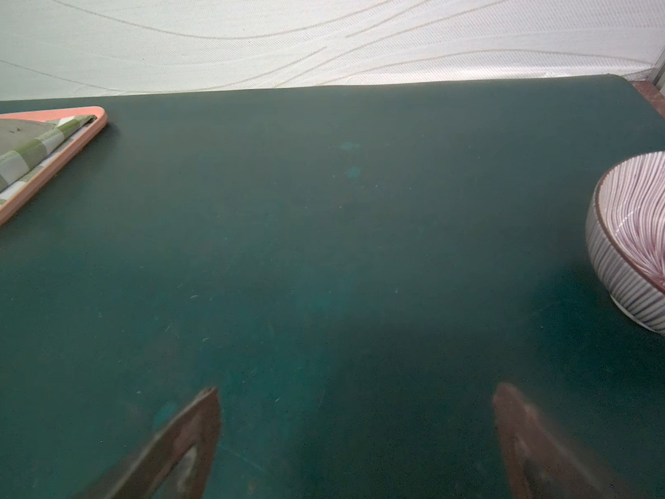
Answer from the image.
The 3D distance between pixel (179, 217) and pixel (197, 481) comes to 0.238 meters.
Seen from the camera, pixel (179, 217) lies at a depth of 0.278 meters.
Between pixel (197, 481) and pixel (131, 66), the greater distance from the camera belongs to pixel (131, 66).
From pixel (487, 68) to pixel (376, 210) it is 0.270 meters.
The z-distance from the camera to pixel (487, 68) is 0.350 meters.
In the real scene, pixel (139, 91) and pixel (347, 187) are separated by 0.450 meters, point to point.
